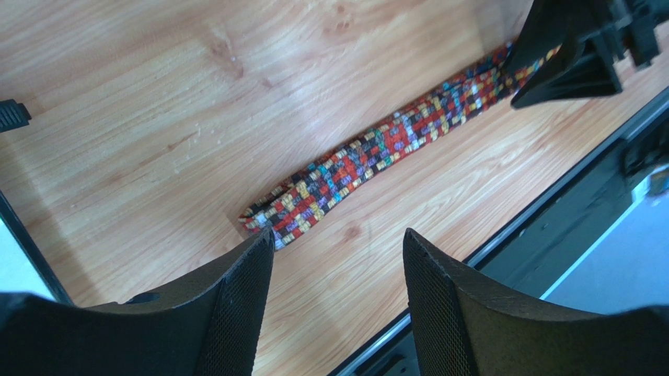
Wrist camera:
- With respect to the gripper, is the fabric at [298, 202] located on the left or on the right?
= left
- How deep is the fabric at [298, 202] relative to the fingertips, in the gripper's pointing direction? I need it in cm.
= 7.4
